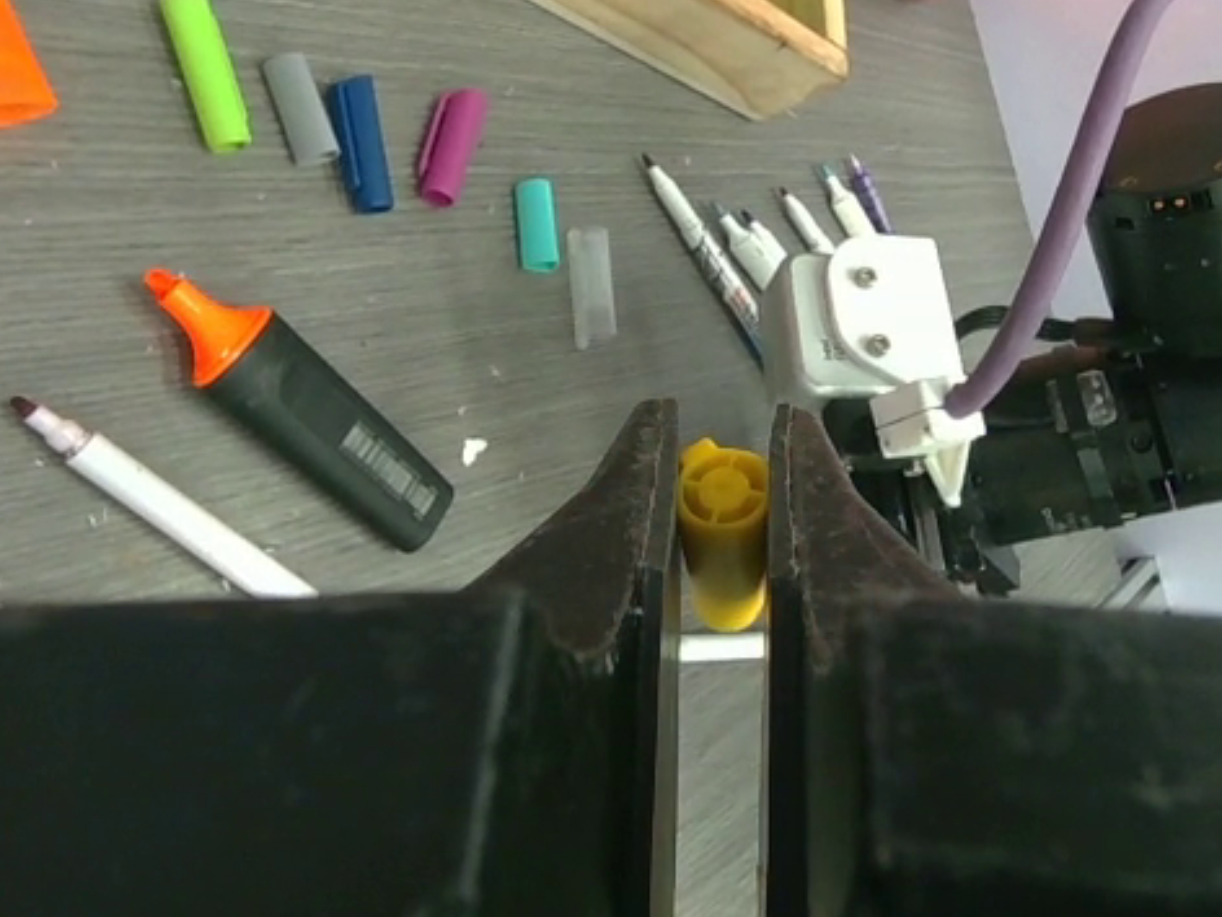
**Sanity check: how long is the orange highlighter at (260, 369) really, in cm?**
9.8 centimeters

**The yellow cap vs the marker at (89, 454), which is nearer the lens?**
the yellow cap

**How much is the width of the orange highlighter at (260, 369), in cm?**
2.4 centimeters

**Estimate the true distance between the orange highlighter at (260, 369) and the marker at (89, 454). Report lengths in cm.**
4.1 centimeters

